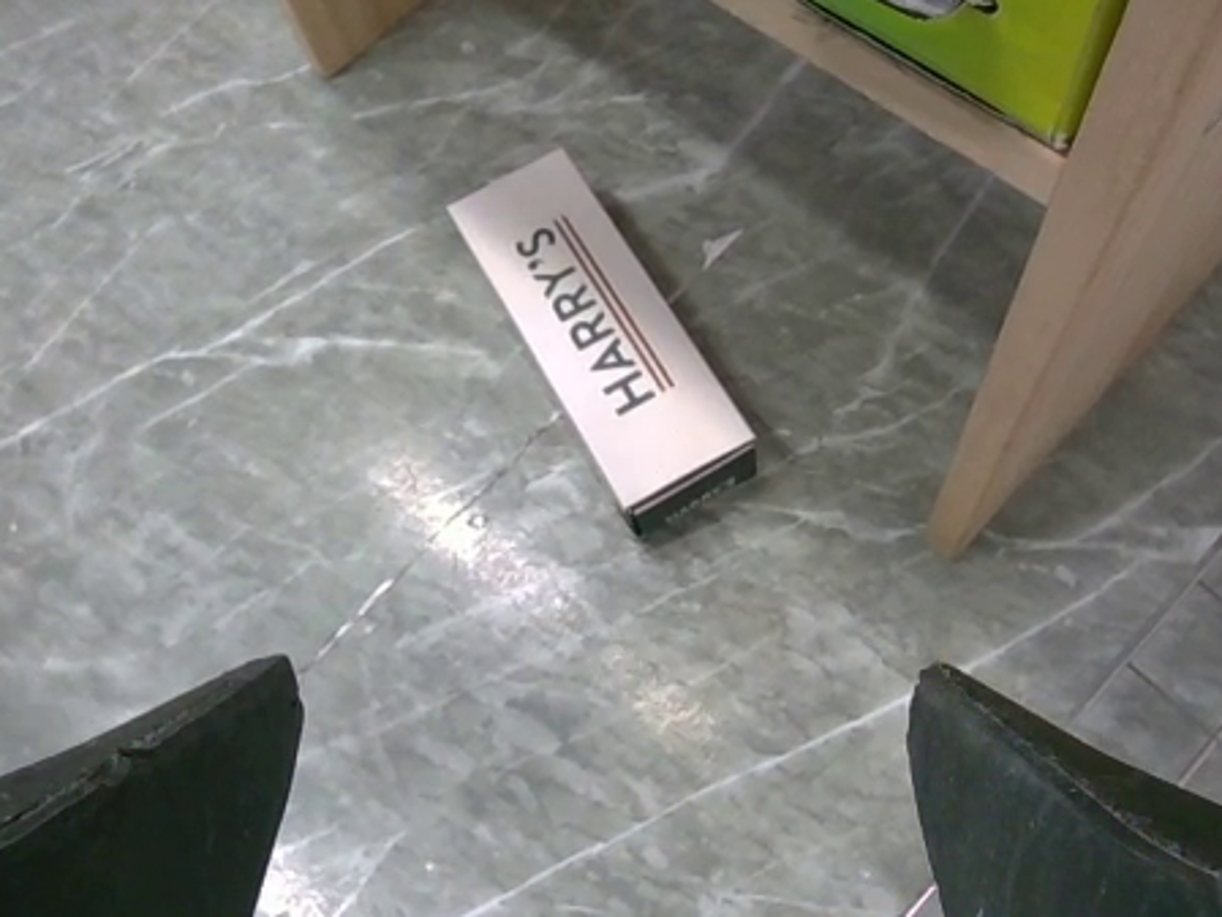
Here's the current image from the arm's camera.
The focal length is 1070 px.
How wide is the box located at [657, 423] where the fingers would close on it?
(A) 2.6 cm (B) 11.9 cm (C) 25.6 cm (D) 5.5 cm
D
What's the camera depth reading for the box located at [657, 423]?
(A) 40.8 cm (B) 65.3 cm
A
